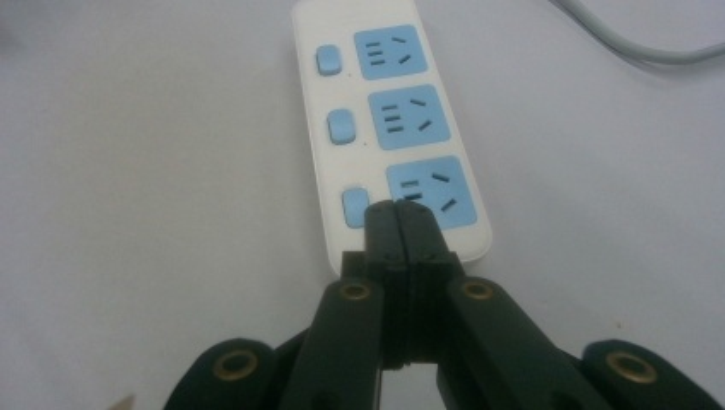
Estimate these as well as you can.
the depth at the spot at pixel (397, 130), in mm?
Depth: 176 mm.
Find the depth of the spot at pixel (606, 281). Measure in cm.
17.8 cm or so.
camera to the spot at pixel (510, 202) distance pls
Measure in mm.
Somewhere near 193 mm.
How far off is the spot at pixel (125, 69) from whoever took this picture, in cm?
I'd estimate 23.0 cm.
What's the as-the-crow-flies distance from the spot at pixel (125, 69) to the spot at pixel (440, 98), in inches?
7.6 in
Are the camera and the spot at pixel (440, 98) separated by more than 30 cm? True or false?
false
